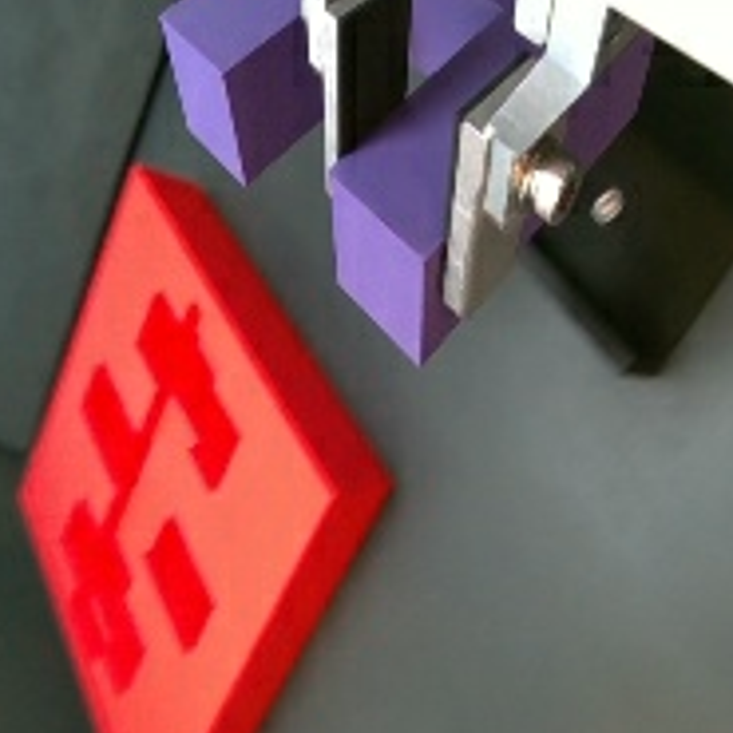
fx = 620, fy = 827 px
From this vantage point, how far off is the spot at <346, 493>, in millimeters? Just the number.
308
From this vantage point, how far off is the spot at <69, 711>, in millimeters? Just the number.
485
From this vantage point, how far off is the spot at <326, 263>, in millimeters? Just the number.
377
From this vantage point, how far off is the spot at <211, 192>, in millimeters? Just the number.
446
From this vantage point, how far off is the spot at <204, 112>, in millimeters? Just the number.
193
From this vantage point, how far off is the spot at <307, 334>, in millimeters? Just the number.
385
